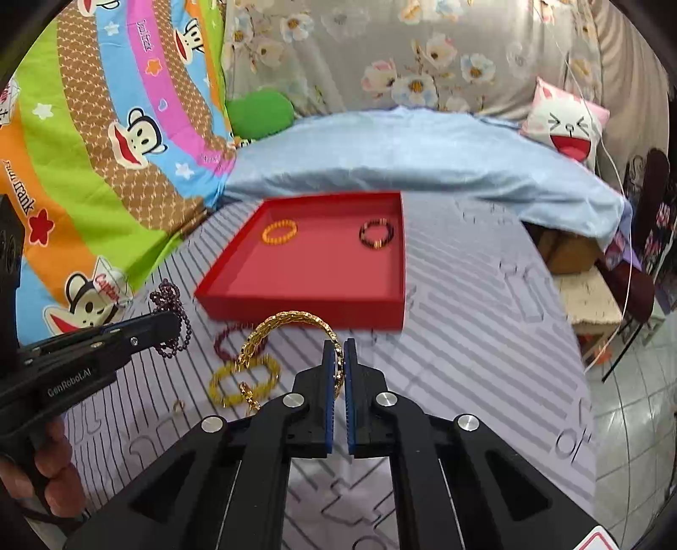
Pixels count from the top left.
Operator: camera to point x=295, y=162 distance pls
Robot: 25.4 inches
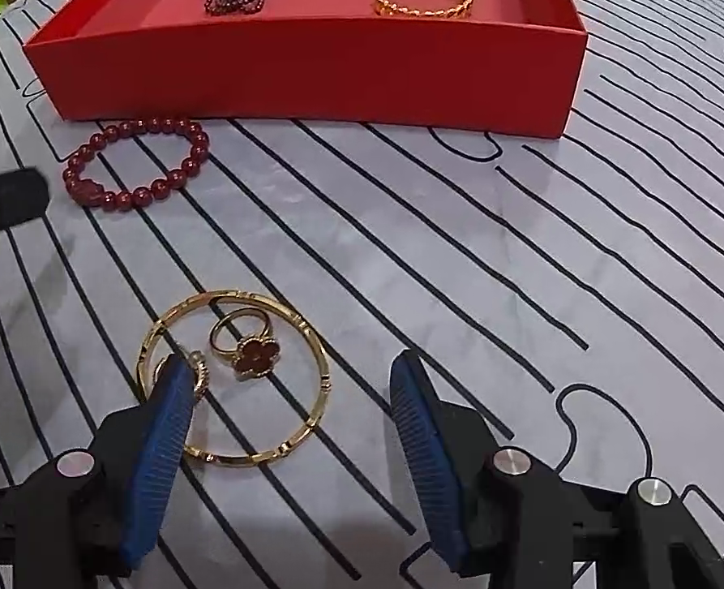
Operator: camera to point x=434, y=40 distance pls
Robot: 6.2 inches
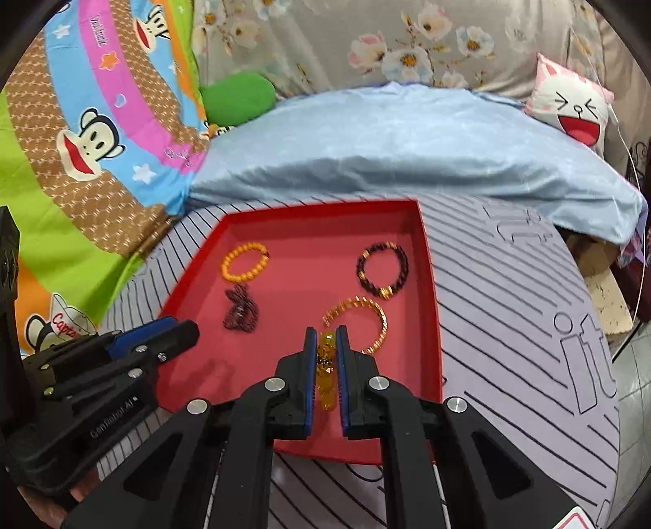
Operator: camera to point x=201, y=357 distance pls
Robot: 8.7 inches
